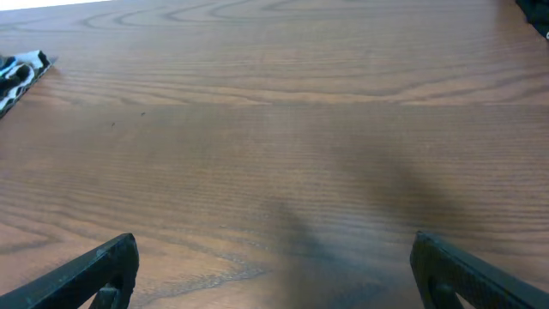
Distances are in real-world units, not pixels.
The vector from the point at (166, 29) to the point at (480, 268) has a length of 53.5 centimeters.
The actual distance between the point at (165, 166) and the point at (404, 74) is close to 28.4 centimeters.
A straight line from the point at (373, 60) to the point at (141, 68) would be 32.8 centimeters long.
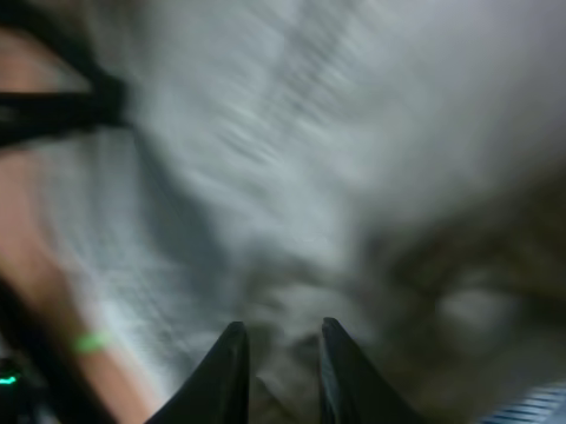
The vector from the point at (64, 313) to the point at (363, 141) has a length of 27.4 centimeters.
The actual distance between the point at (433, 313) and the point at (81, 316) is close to 25.0 centimeters.
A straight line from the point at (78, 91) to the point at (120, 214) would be 8.2 centimeters long.
